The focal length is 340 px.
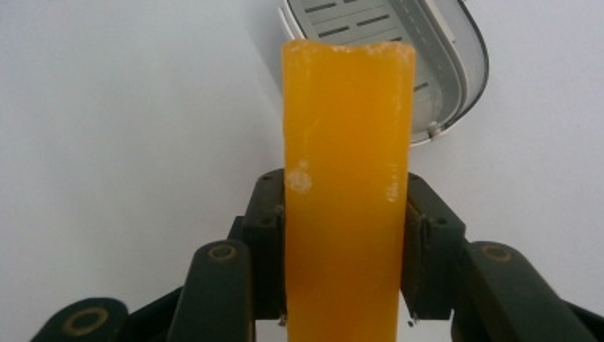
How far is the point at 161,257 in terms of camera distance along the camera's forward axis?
21.3 cm

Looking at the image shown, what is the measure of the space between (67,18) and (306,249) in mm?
246

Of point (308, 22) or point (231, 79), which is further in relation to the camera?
point (231, 79)

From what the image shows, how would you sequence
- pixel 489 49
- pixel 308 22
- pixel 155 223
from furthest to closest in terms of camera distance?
1. pixel 489 49
2. pixel 155 223
3. pixel 308 22

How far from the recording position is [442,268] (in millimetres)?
75

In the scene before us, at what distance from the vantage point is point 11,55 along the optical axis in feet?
0.738

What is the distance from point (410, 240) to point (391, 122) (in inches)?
1.13

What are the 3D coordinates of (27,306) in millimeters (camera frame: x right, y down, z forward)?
(-164, 81, 206)

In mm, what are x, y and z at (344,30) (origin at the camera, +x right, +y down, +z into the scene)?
(24, -79, 195)

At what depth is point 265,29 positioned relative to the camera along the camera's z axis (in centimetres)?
23.5

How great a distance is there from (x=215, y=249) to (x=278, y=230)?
1.4 cm

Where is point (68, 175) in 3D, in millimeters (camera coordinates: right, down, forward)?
(-147, 3, 217)

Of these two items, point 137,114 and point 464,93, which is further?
point 137,114

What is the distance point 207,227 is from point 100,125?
0.096 m

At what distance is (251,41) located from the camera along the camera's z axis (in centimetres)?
23.3

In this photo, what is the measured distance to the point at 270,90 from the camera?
230mm

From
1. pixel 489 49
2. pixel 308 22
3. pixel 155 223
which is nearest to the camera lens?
pixel 308 22

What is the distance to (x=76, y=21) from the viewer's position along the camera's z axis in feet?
0.755

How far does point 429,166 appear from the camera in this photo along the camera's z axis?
227mm

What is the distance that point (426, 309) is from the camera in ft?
0.257

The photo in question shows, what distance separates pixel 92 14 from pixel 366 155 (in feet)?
0.786

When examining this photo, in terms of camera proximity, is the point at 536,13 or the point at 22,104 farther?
the point at 536,13

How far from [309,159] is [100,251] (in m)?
0.191
